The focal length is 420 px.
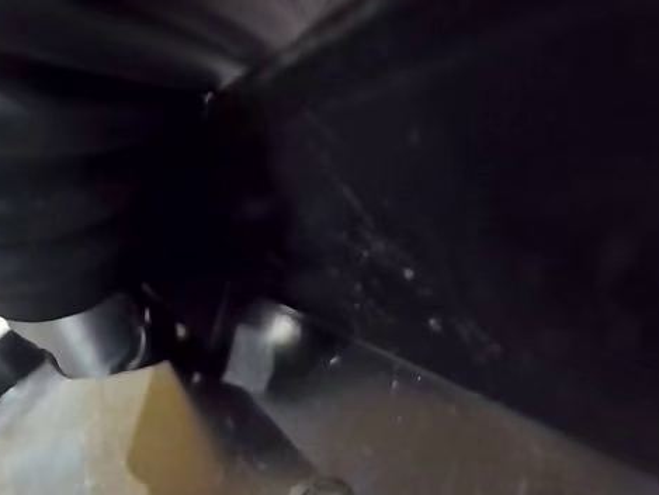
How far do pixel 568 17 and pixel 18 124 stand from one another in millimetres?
84

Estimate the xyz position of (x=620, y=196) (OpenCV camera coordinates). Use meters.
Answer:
(0.051, -0.009, 0.079)

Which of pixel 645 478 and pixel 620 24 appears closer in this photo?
pixel 620 24

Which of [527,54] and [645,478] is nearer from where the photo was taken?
[527,54]

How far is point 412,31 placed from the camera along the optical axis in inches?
2.53

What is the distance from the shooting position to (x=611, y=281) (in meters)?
0.083

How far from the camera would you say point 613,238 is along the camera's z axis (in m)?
0.078

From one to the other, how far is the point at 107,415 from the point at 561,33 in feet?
0.496

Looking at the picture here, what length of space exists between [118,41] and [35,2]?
2.8 centimetres

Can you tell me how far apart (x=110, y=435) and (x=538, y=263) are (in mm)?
131

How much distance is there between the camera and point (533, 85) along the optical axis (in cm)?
7.8

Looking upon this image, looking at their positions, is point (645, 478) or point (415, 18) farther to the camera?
point (645, 478)

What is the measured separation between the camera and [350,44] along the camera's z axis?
72 millimetres

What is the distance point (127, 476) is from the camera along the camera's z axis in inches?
4.51

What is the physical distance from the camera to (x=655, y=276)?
7.6 cm

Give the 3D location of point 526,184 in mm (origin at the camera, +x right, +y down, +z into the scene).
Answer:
(40, -13, 92)

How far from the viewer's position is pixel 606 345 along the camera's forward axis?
9.3 cm

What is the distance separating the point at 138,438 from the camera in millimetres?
125

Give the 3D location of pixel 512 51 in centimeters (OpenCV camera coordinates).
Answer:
(2.5, -2.7, 6.1)

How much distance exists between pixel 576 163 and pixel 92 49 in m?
0.095

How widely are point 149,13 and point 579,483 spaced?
0.149 m
